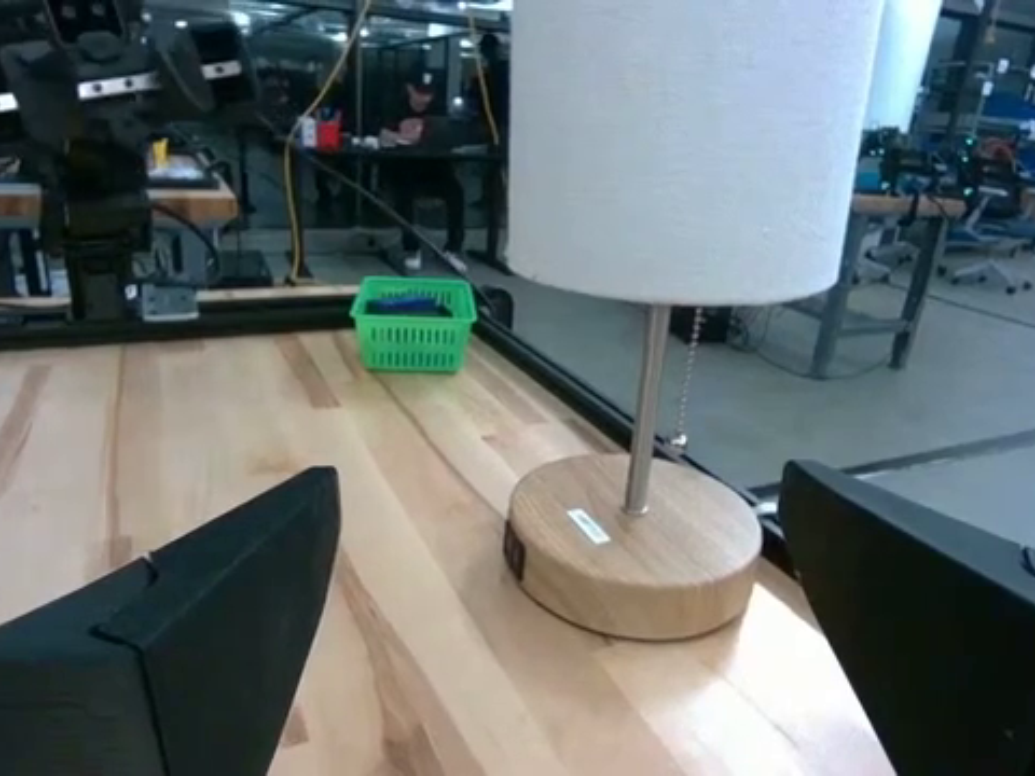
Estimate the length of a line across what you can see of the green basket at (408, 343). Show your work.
Physical size ≈ 10.3 cm
Edge pixels: (356, 322), (470, 327)
Size in pixels = √((470 - 356)² + (327 - 322)²) = 114 px
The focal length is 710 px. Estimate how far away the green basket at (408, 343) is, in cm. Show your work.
Depth = focal length × physical size / size in pixels = 710 × 10.3 / 114 = 64.1 cm
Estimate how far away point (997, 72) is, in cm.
453.7
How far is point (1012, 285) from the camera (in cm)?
508.7
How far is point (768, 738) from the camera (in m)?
0.292
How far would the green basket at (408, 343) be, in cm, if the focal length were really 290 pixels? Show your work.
Depth = focal length × physical size / size in pixels = 290 × 10.3 / 114 = 26.2 cm
